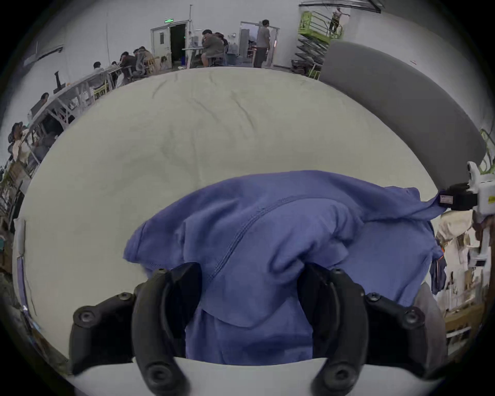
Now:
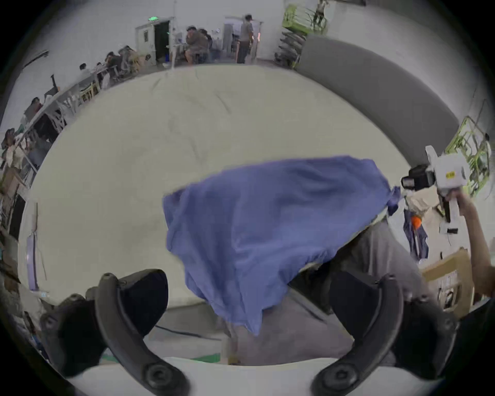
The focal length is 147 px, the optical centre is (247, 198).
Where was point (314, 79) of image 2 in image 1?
[334, 87]
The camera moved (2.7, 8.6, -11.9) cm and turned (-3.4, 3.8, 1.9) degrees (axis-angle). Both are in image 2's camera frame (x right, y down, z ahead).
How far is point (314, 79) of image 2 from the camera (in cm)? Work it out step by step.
In image 1: (334, 87)
Lens distortion: too large to triangulate
Depth ~ 100.0 cm
